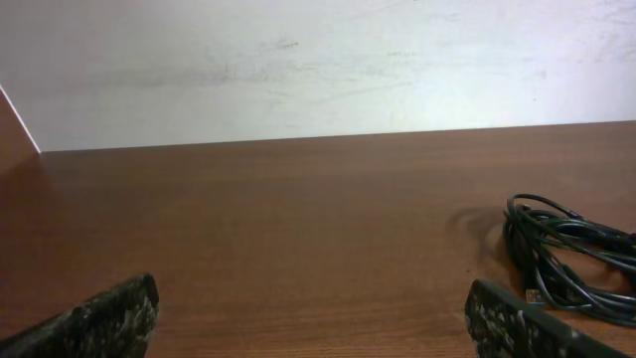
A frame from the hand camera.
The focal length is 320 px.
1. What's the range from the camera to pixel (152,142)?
64.1 centimetres
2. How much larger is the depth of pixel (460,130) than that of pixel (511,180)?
15.9 centimetres
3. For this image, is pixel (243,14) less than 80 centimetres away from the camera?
yes
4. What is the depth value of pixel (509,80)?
57.4 centimetres
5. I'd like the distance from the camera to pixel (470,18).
52.6 centimetres
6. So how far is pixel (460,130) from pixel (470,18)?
19.3 centimetres
